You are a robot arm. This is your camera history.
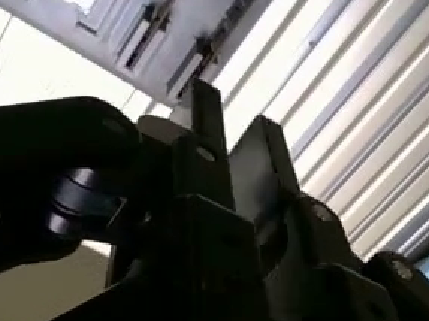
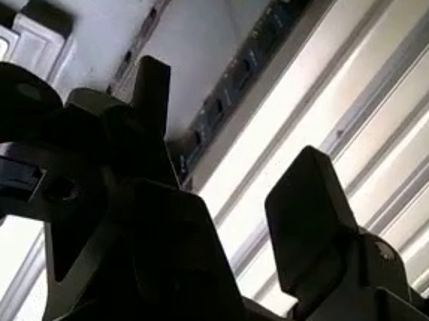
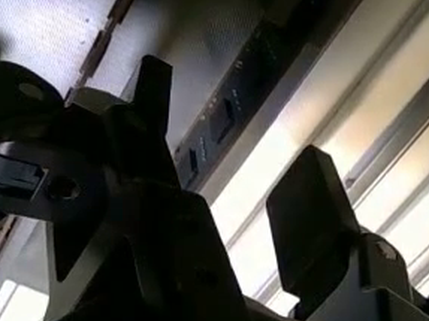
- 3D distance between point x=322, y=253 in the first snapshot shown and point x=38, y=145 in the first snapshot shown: 5.4 cm
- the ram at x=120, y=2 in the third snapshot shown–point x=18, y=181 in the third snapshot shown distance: 6.0 cm
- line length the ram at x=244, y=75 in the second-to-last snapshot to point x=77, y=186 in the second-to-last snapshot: 10.1 cm
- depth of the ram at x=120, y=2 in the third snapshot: 14.4 cm
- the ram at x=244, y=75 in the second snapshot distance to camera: 19.7 cm
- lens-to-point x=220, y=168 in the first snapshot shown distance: 11.0 cm
